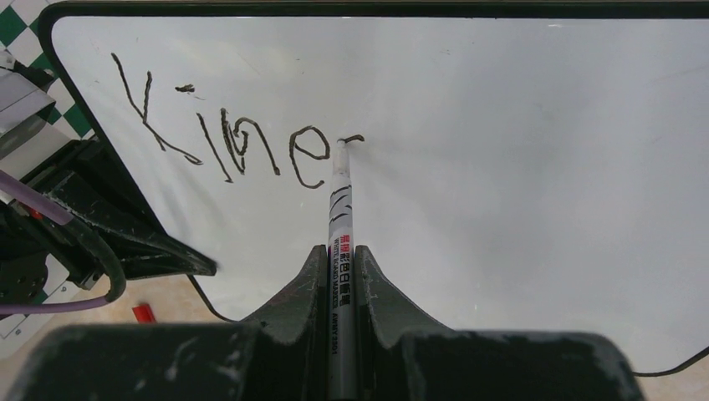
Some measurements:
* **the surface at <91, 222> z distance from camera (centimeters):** 23
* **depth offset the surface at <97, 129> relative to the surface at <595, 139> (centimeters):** 4
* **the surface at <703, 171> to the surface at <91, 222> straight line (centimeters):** 35
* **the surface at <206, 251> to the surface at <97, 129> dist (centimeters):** 11
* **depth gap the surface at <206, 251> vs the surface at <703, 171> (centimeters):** 11
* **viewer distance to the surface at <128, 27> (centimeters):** 16
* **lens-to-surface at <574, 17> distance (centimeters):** 13
